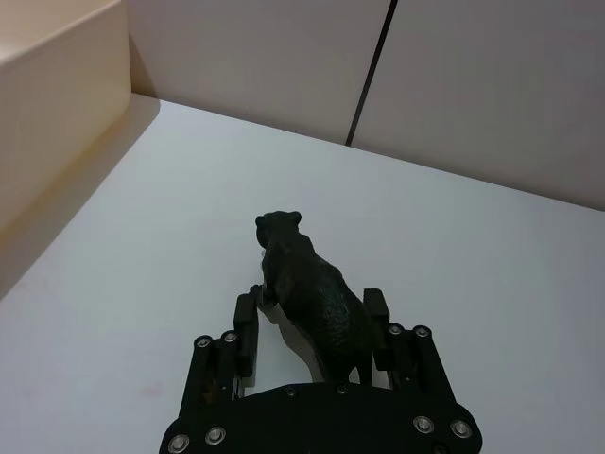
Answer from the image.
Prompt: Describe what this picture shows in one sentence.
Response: A dark toy animal stands on a white surface between the fingers of a black gripper, with a cream-colored container at the upper left.

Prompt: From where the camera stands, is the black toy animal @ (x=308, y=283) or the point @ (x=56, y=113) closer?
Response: the black toy animal

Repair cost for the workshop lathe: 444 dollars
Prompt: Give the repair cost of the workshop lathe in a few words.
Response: 444 dollars

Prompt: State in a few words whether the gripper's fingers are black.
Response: Yes, they are black.

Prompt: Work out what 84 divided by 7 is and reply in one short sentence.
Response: 84 divided by 7 is 12.

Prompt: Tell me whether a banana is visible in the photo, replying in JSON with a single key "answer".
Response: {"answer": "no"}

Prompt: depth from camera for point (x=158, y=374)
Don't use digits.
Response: six inches

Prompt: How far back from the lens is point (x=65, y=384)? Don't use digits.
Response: six inches

